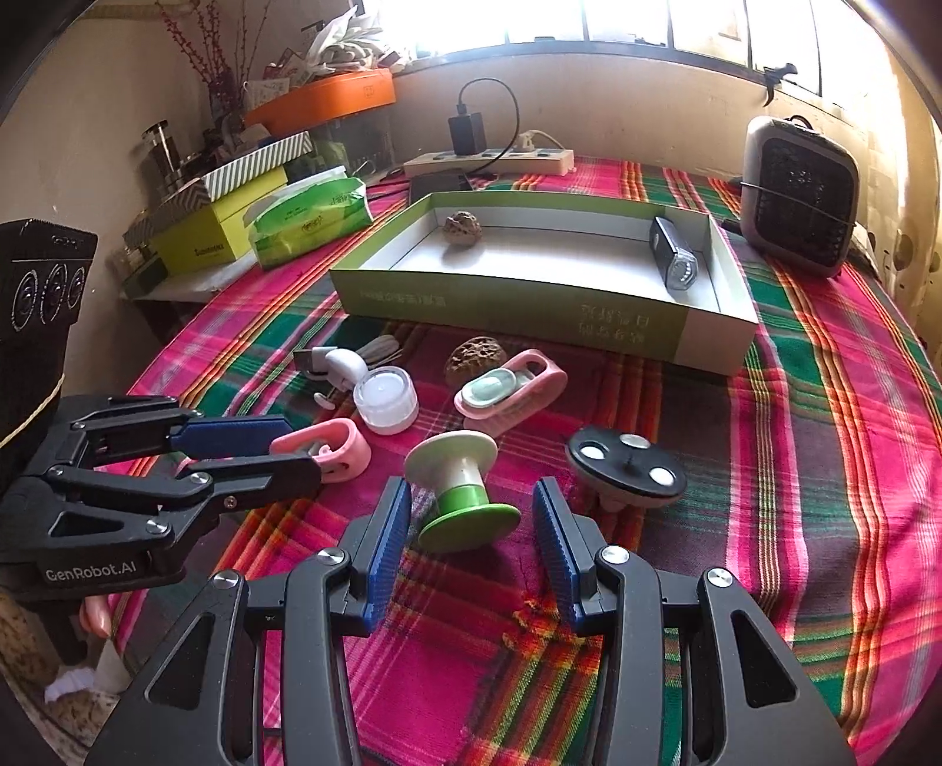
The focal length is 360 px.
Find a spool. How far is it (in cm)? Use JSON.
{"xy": [449, 464], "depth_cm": 11.6}
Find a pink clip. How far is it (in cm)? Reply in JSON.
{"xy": [338, 448], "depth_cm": 14.8}
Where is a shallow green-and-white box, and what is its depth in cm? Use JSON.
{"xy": [557, 267], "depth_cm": 23.3}
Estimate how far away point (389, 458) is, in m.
0.152
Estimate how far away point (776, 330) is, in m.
0.167
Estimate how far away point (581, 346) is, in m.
0.179
